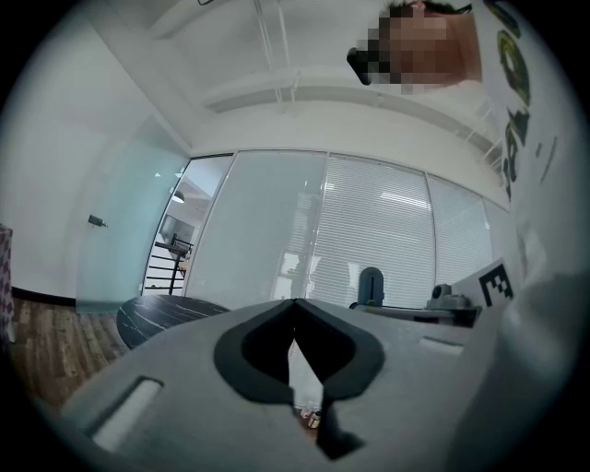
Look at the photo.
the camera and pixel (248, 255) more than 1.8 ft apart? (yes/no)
Yes
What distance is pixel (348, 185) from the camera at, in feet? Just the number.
4.0
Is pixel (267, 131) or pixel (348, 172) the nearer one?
pixel (348, 172)
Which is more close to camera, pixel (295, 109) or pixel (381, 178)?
pixel (381, 178)
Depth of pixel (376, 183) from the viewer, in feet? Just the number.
3.9
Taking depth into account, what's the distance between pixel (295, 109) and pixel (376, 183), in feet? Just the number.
5.4
